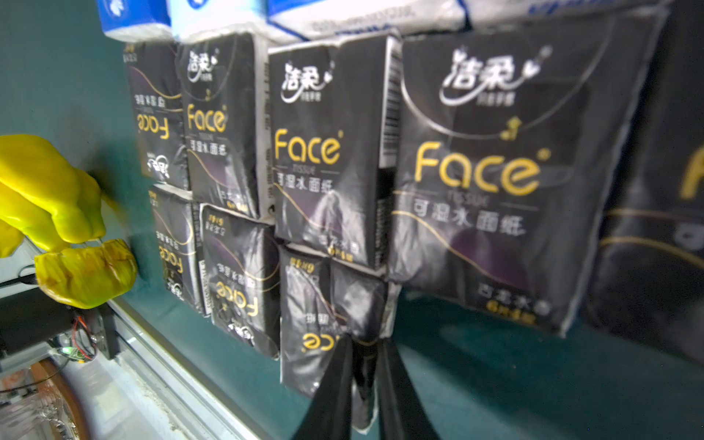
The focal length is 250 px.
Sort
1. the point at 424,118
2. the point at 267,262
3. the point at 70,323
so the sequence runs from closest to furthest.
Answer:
the point at 424,118
the point at 267,262
the point at 70,323

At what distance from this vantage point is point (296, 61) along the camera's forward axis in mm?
75

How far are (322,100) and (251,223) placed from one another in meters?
0.056

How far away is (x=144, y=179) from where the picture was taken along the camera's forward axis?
0.599 ft

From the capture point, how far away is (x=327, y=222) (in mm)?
79

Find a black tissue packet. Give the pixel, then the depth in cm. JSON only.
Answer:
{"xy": [316, 304], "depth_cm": 8.9}

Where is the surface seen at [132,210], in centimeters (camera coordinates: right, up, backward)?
(-18.3, 0.5, -20.2)

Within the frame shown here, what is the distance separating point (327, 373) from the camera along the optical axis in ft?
0.240

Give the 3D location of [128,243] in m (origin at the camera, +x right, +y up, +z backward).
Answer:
(-0.202, -0.022, -0.219)

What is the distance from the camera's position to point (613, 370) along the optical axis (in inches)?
2.79

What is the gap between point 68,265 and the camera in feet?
0.603

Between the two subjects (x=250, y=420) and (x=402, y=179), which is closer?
(x=402, y=179)

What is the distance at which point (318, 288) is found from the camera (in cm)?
8.8

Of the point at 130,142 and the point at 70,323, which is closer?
the point at 130,142

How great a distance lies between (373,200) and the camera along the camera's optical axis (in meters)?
0.071

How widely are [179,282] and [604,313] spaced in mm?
172

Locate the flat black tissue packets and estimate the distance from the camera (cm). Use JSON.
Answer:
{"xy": [316, 152], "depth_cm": 7.7}

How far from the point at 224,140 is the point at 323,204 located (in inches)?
1.94

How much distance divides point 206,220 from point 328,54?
0.288 ft
